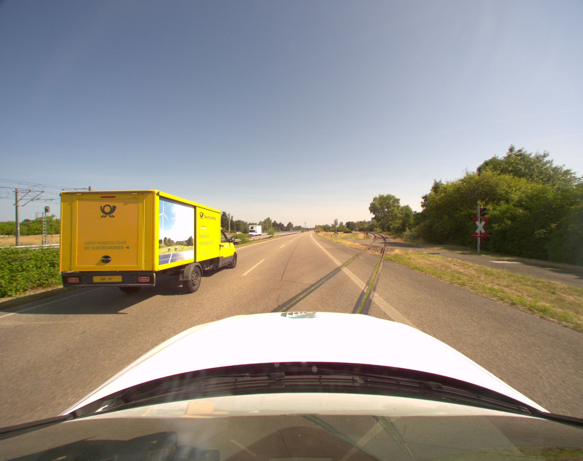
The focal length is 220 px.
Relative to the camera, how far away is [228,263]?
824 cm

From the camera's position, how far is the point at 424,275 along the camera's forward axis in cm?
673

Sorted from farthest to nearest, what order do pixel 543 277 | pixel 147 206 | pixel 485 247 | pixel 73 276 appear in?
pixel 485 247 > pixel 543 277 > pixel 147 206 > pixel 73 276

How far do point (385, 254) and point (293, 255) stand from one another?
5.06 m

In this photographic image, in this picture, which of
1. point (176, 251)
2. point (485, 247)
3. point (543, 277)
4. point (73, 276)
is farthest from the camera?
point (485, 247)

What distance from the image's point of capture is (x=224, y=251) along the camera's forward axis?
7676 millimetres

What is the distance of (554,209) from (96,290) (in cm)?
1960

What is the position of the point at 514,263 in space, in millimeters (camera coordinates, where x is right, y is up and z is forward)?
(9031, -1410, 9006)

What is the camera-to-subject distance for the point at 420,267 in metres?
8.02

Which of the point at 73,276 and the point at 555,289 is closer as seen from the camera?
the point at 73,276

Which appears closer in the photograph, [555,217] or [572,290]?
[572,290]

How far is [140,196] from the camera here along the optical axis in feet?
12.0

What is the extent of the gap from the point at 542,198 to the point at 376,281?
13.2m

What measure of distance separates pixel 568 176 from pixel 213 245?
1556 inches

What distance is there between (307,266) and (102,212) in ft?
21.5

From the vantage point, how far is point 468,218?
17.2m

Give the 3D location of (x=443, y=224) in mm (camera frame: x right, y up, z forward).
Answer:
(13089, 441, 19292)

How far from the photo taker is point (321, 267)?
27.2ft

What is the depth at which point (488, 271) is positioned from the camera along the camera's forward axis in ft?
25.4

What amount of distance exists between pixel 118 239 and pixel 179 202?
1721mm

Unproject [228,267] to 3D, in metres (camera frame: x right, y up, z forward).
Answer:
(-2.53, -1.41, 8.18)

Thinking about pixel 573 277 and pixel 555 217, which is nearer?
pixel 573 277

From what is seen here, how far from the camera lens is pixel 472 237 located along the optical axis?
1585 centimetres
